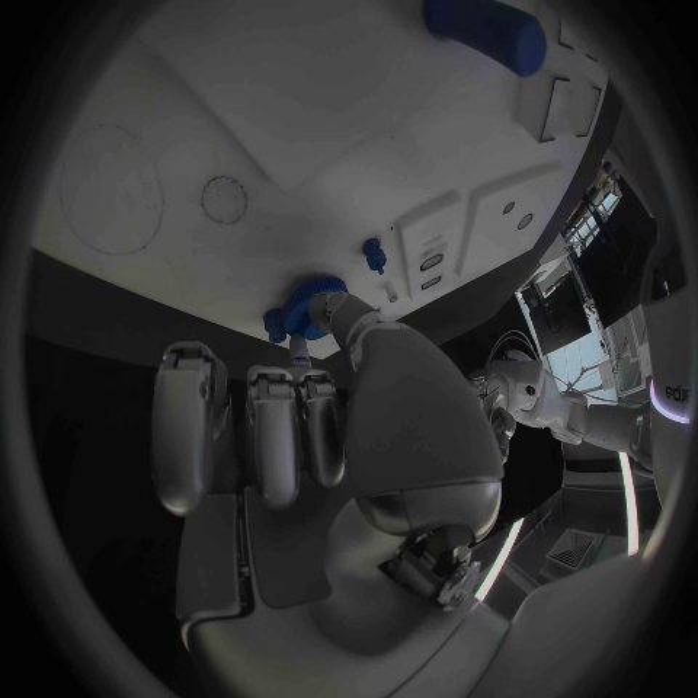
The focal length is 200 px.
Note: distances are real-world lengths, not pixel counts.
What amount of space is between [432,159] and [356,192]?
48 millimetres

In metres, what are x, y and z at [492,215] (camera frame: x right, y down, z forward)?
(0.126, -0.090, 0.124)

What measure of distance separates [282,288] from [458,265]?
0.609 ft

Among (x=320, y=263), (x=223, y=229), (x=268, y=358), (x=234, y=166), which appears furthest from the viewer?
(x=268, y=358)

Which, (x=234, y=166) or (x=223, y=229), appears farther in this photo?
(x=223, y=229)

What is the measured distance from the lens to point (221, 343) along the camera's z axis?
181 millimetres

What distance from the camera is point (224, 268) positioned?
0.350 feet

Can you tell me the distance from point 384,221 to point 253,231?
3.30 inches

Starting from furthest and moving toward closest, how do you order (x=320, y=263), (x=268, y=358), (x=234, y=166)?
1. (x=268, y=358)
2. (x=320, y=263)
3. (x=234, y=166)

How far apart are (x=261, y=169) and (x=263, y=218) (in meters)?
0.025

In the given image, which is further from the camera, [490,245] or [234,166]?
[490,245]

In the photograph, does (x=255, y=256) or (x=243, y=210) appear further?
(x=255, y=256)

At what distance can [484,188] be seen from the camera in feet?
0.345

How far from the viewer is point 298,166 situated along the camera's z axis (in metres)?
0.065

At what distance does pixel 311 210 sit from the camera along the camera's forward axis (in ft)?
0.322

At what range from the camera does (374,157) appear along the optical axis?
80mm

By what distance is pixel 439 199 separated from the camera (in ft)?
0.363

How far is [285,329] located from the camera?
158 millimetres

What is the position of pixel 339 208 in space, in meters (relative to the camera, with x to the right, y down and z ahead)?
(-0.003, -0.065, 0.103)

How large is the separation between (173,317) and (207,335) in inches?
1.53

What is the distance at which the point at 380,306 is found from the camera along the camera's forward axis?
225mm

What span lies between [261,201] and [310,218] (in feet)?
0.099

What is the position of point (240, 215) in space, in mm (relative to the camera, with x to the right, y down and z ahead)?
(-53, -55, 84)
